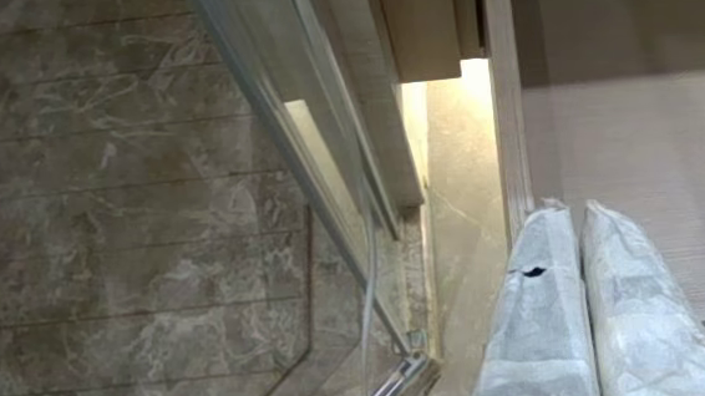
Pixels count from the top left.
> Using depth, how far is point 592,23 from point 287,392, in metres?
I get 0.48 m.
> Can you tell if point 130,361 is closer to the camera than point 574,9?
no
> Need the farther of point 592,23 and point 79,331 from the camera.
The farther one is point 79,331.
